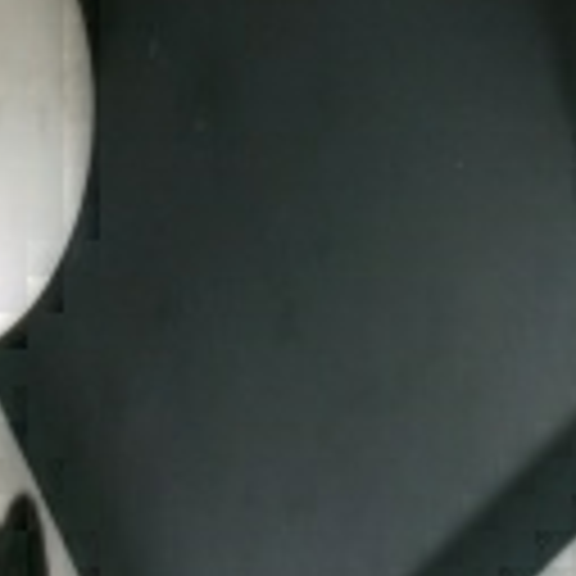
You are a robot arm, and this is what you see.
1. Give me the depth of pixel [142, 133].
18.6 cm.
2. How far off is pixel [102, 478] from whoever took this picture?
20.3 cm.
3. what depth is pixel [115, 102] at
18.5 cm.
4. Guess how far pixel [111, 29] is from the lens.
18.1 cm.
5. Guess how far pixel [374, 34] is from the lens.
17.9 cm.
